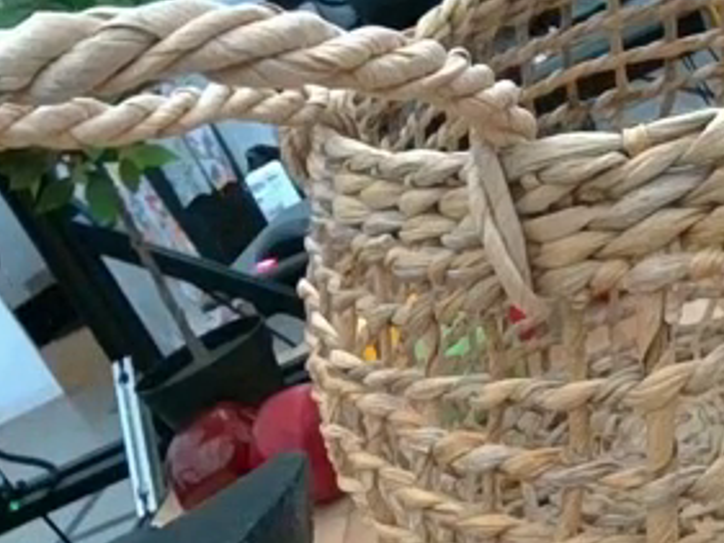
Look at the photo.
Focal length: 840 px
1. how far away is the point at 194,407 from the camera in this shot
about 0.675 metres
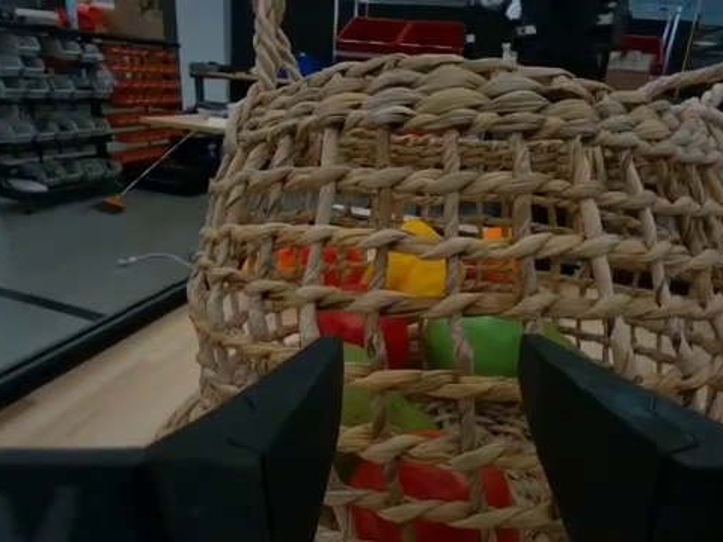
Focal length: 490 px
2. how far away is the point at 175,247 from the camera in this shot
about 3.204 metres
